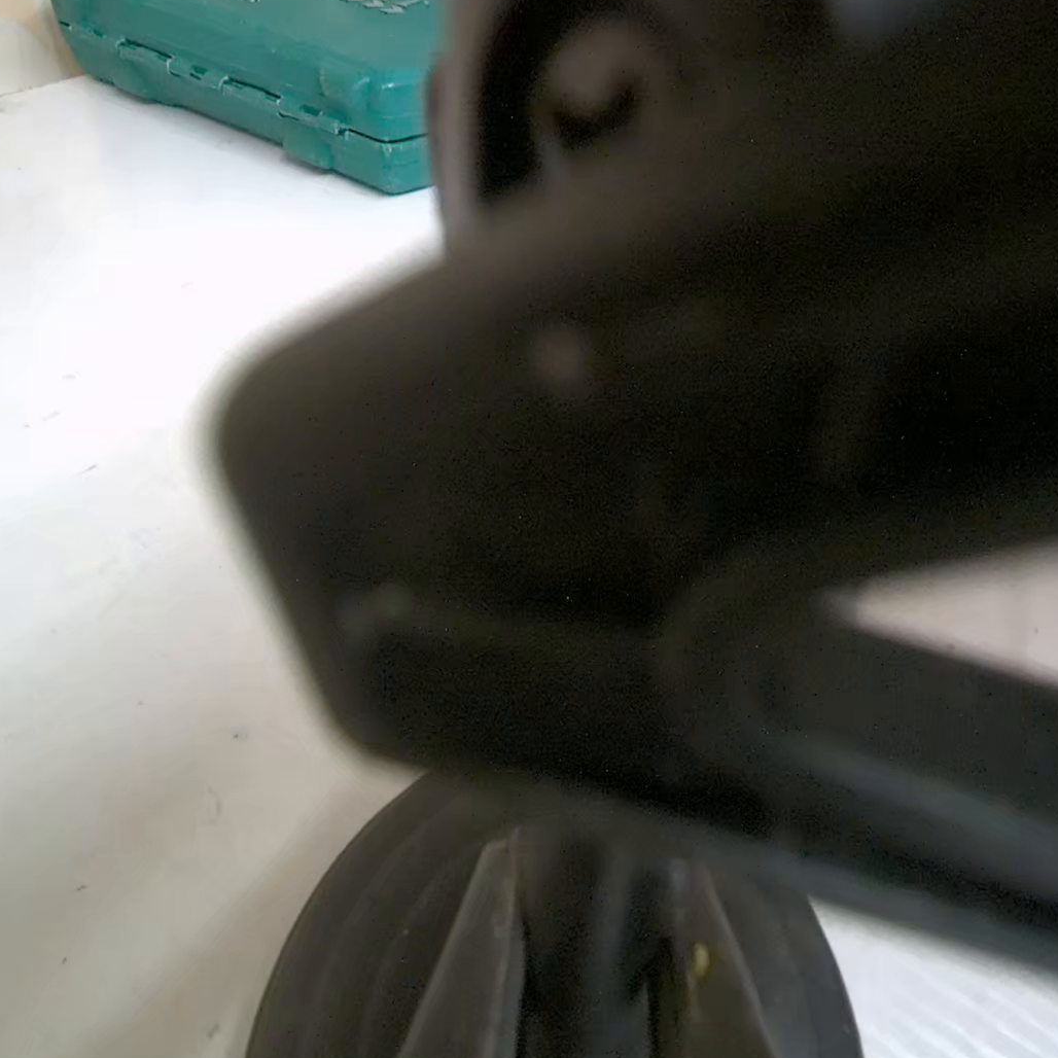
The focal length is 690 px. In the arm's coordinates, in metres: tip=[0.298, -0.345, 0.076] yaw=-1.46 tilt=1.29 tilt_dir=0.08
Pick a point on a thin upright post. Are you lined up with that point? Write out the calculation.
Thin upright post: at (572, 937)
Where the gripper would land if it went straight down: (557, 999)
Error right in the picture ≈ -0.004 m
Error up in the picture ≈ -0.013 m (measured in the arm's xy plane; from this camera angle, the point appears above the landing spot)
Picture right, in the arm's axes = (cos(yaw), sin(yaw)) = (cos(-1.46), sin(-1.46)) = (0.111, -0.994)
Picture up, in the arm's axes = (-sin(yaw), cos(yaw)) = (0.994, 0.111)
Move = error right × picture right + error up × picture up = -0.004 × (0.111, -0.994) + (-0.013) × (0.994, 0.111) = (-0.013, 0.003) m
Goal = tip + move = (0.298, -0.345) + (-0.013, 0.003) = (0.285, -0.342) m
Distance to move = √((-0.013)² + 0.003²) = 0.013 m
Lined up (within 0.02 m)? 0.013 < 0.02, so yes
